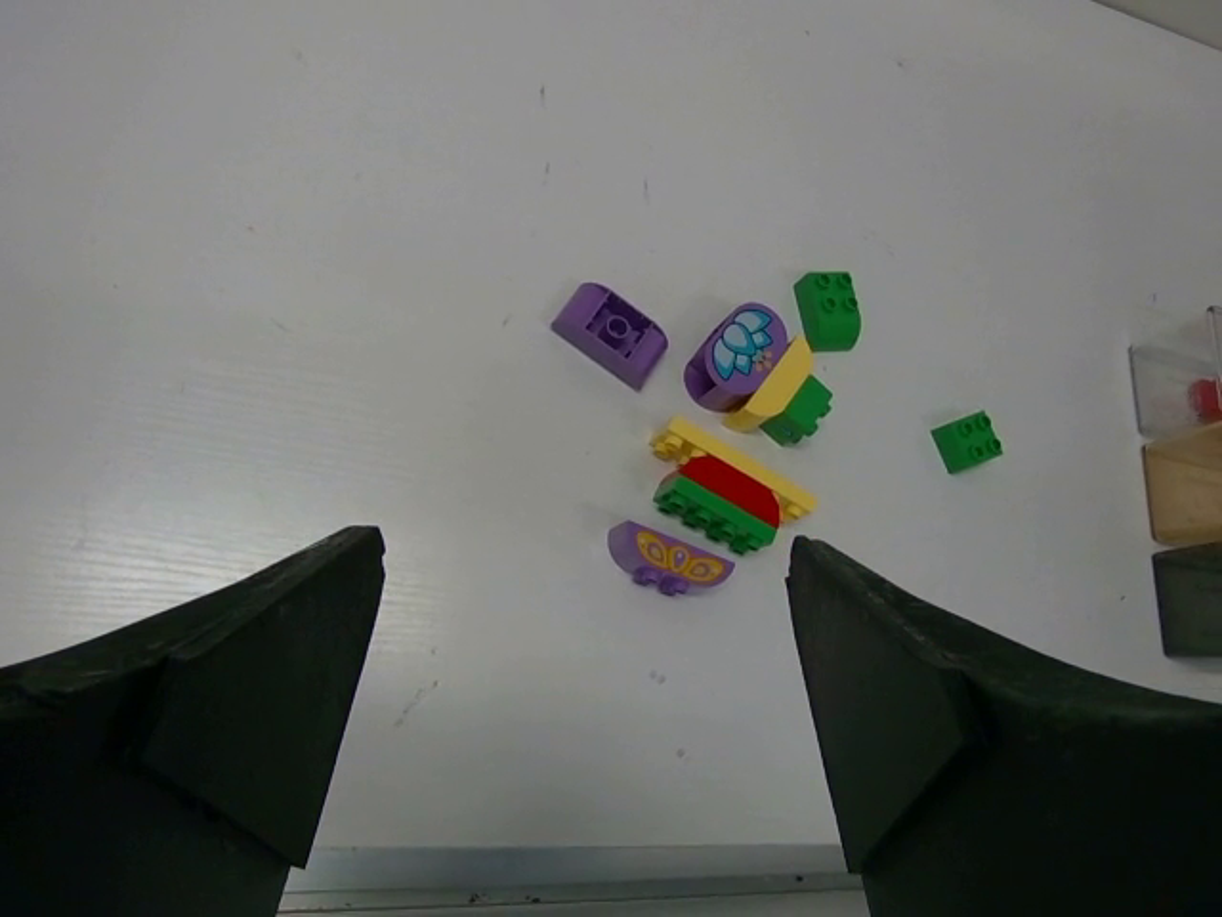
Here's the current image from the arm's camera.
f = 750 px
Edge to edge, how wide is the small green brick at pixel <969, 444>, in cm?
3.7 centimeters
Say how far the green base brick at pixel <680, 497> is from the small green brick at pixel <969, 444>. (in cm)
21.3 centimeters
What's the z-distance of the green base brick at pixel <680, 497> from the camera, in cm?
39.8 centimeters
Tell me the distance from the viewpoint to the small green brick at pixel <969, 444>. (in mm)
481 millimeters
